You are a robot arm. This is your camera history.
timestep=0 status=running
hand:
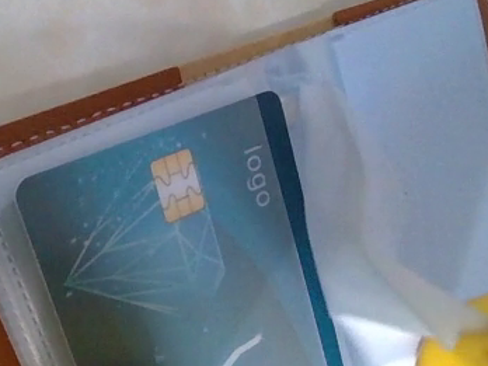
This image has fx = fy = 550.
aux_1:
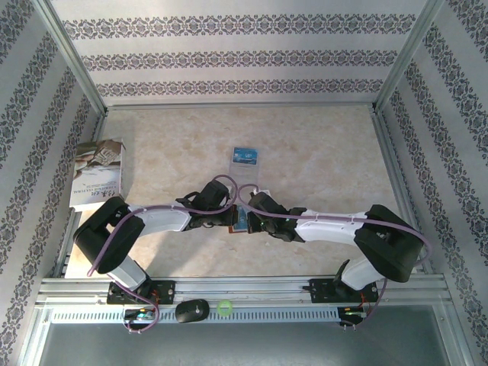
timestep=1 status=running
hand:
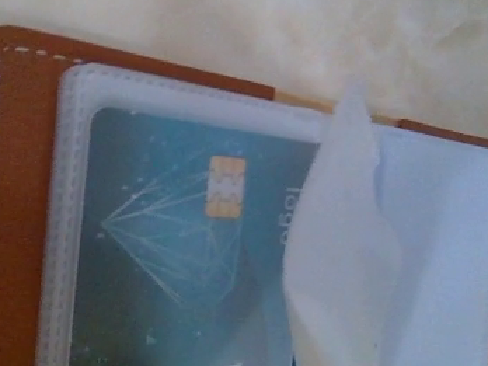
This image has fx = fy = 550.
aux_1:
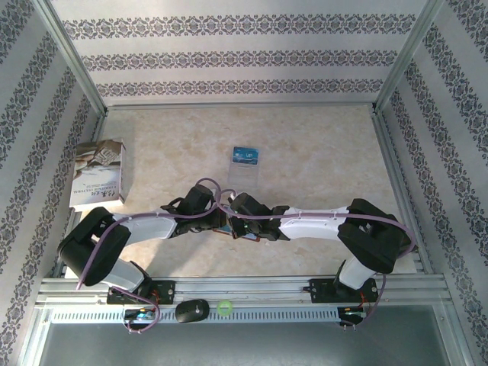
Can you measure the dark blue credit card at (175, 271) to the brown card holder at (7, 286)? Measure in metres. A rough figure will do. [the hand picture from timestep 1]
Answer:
0.03 meters
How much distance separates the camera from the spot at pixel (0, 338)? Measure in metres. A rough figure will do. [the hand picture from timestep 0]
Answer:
0.08 meters
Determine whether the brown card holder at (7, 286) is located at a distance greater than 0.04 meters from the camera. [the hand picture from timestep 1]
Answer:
Yes
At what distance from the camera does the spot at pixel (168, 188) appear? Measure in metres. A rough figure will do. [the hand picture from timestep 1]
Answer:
0.10 meters
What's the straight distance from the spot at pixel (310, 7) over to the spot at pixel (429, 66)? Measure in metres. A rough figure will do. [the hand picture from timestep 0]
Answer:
0.03 meters
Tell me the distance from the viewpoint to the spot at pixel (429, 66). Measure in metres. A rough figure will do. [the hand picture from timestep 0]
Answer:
0.14 meters
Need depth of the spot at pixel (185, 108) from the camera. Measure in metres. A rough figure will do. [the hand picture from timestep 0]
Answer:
0.09 meters
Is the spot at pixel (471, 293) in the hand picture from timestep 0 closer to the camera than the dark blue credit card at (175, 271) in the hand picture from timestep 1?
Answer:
No
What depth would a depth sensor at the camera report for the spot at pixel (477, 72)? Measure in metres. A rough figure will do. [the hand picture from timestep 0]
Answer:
0.15 meters
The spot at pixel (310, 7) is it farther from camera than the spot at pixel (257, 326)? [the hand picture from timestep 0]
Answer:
Yes
